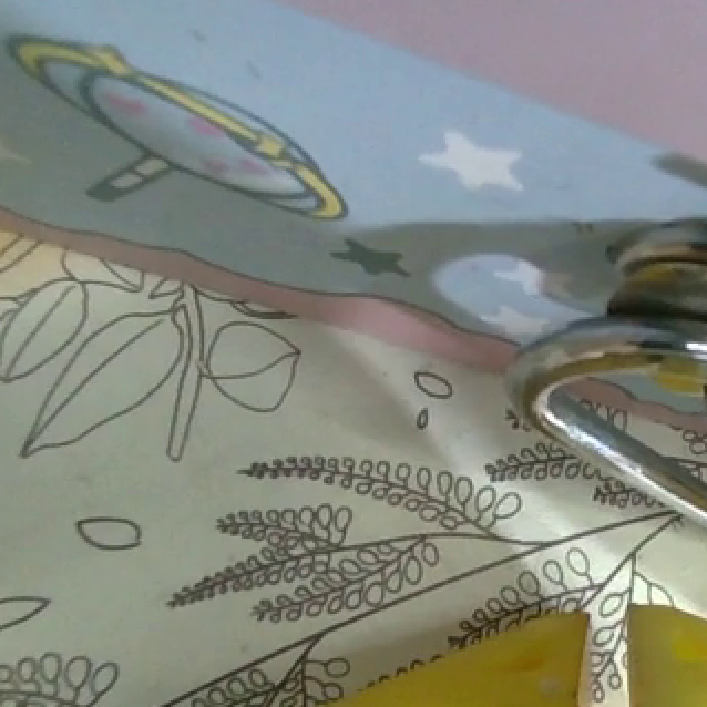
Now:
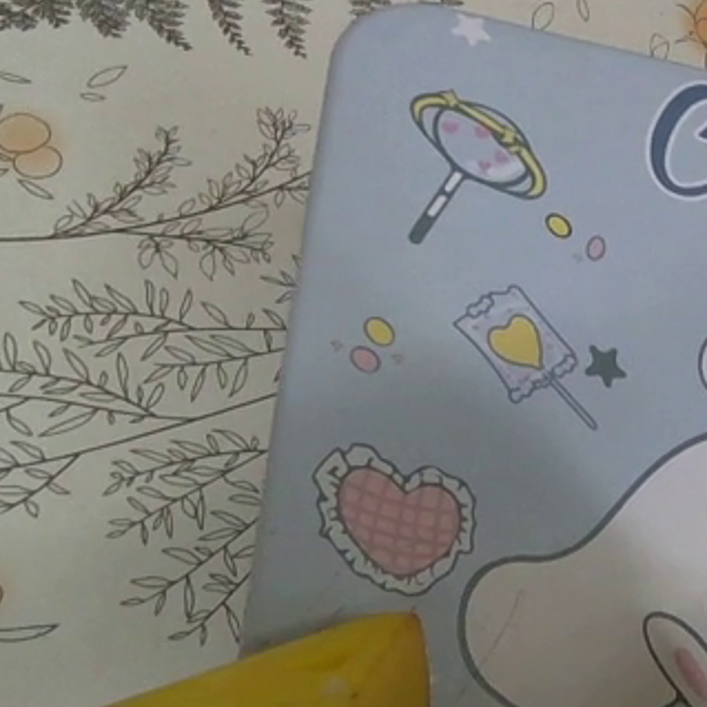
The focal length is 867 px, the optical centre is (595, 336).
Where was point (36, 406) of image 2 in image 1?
out of view
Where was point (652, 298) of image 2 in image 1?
out of view
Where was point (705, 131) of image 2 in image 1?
out of view
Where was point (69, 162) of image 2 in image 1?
out of view
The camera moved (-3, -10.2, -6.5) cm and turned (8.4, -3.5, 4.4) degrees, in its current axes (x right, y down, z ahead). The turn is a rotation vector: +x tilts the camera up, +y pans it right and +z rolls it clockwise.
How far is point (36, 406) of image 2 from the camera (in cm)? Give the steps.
In image 1: out of view, so can't triangulate
Depth by eye: about 16.2 cm
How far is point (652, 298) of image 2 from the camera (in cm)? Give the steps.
In image 1: out of view, so can't triangulate
Depth by eye: about 12.7 cm
